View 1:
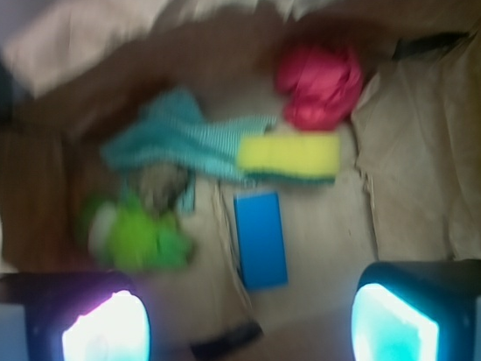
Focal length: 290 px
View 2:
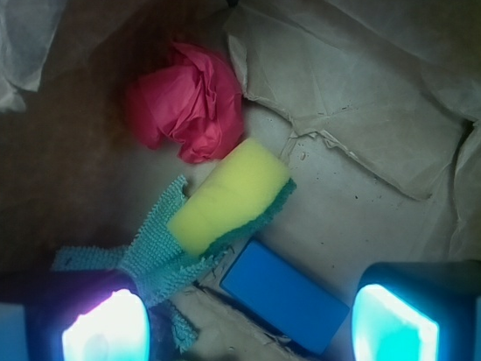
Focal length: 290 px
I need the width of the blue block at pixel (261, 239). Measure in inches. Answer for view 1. Approximately 1.1 inches
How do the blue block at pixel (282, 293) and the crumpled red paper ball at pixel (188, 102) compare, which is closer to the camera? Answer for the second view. The crumpled red paper ball
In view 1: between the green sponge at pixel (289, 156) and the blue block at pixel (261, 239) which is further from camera The blue block
